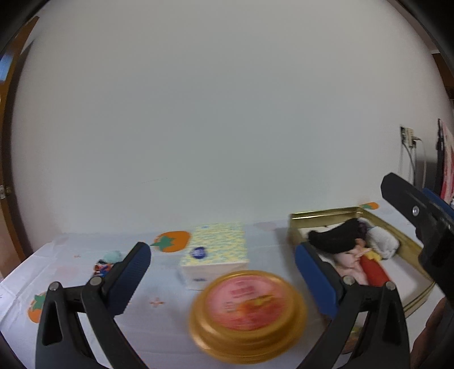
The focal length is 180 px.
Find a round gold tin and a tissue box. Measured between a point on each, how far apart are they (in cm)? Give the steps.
Round gold tin: pixel (247, 315), depth ≈ 12.4 cm
Tissue box: pixel (215, 252), depth ≈ 22.8 cm
Difference across the image ≈ 4.0 cm
Depth difference = 22.8 - 12.4 = 10.4 cm
Distance = √(difference across the image² + depth difference²) = √(4.0² + 10.4²) = 11.1 cm
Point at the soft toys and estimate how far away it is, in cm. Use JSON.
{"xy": [357, 255], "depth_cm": 17.7}
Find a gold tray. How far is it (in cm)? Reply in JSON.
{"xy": [321, 214], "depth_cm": 34.1}
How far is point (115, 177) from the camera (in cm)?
38.3
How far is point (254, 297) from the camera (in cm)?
14.4
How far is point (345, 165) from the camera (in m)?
0.401
